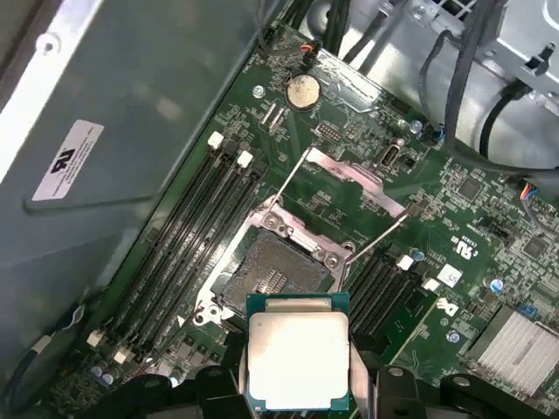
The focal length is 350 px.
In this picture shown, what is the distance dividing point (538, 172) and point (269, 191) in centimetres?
16.6

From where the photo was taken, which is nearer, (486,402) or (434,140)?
(486,402)

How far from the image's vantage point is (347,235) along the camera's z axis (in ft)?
0.744

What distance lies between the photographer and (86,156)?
122 mm

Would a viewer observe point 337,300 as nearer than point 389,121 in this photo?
Yes

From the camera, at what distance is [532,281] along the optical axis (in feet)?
0.746

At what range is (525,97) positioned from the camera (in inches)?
9.00

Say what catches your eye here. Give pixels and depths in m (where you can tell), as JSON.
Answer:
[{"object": "thin lever", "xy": [375, 241]}, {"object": "load plate", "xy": [350, 179]}, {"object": "motherboard", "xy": [490, 252], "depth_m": 0.226}, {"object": "open socket", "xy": [272, 272], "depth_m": 0.227}]

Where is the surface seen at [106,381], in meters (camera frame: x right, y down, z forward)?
(-0.117, 0.113, 0.231)

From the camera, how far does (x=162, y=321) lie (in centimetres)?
23.2

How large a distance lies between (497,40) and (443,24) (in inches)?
4.28

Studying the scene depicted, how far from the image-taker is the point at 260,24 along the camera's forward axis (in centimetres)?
20.2

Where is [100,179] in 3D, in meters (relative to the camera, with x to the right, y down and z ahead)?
(-0.074, -0.014, 0.141)

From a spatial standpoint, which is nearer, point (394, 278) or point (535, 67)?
point (535, 67)

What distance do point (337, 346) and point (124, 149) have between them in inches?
4.79

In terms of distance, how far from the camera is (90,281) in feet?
0.697

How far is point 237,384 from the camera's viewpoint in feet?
0.334

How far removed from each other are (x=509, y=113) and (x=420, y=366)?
18.2 cm
